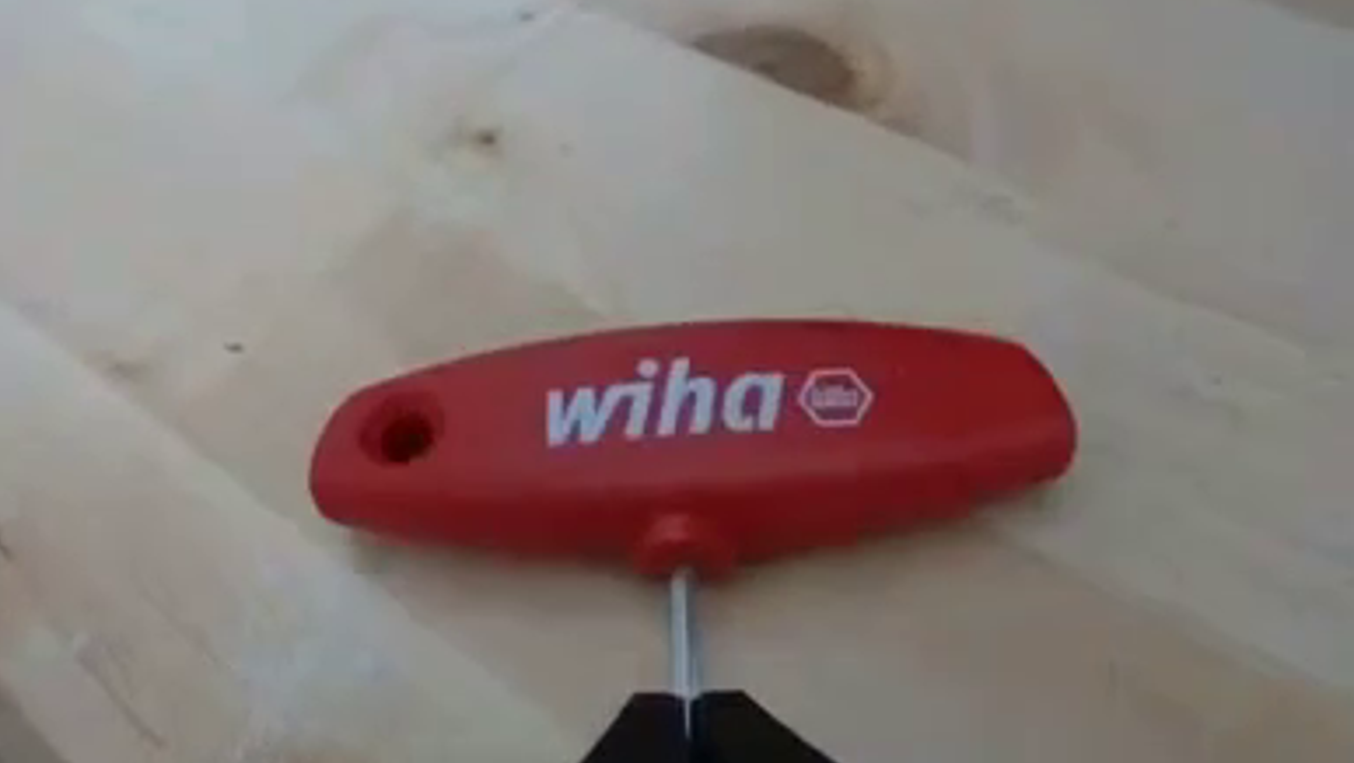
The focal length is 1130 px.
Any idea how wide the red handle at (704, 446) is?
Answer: 2.2 cm
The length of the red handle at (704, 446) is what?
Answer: 6.5 cm
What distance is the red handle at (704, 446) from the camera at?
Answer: 9.6 cm
